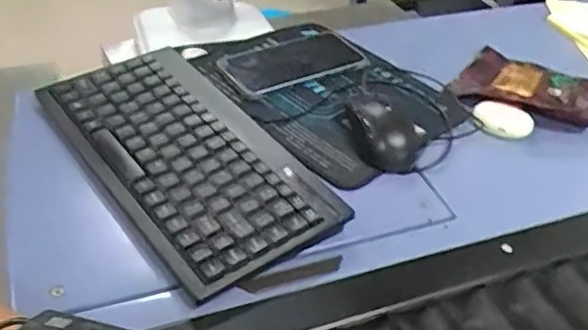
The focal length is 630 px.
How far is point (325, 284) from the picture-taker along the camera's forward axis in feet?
1.567

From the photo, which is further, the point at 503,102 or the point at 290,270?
the point at 503,102

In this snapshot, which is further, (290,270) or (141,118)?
(141,118)

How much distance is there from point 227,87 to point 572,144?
375mm

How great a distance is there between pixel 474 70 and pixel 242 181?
1.356 feet

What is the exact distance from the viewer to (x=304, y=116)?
25.07 inches

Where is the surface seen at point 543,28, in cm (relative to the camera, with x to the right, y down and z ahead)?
(34.6, -18.9, 87.2)

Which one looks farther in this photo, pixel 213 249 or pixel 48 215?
pixel 48 215

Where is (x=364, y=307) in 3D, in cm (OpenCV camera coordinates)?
(5.2, 10.6, 46.7)

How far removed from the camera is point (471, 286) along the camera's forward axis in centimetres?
49.7

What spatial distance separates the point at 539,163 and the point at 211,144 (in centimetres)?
33.7

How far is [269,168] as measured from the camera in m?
0.527

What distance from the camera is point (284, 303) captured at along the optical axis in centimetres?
46.0

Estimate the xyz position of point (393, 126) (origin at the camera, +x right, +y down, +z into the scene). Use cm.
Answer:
(9.7, -3.7, 61.2)

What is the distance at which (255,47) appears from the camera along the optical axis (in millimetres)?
725

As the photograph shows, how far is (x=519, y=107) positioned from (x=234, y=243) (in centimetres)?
41.0

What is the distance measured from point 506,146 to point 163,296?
392 mm

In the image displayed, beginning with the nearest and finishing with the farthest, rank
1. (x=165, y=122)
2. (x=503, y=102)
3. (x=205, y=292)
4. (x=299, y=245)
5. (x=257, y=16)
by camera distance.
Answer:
(x=205, y=292), (x=299, y=245), (x=165, y=122), (x=503, y=102), (x=257, y=16)

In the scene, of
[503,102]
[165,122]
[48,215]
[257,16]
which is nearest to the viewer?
[165,122]

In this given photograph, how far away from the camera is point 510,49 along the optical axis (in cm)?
88.4

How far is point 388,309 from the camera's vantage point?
470mm

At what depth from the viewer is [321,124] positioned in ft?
2.079

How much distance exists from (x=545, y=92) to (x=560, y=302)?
1.052 feet
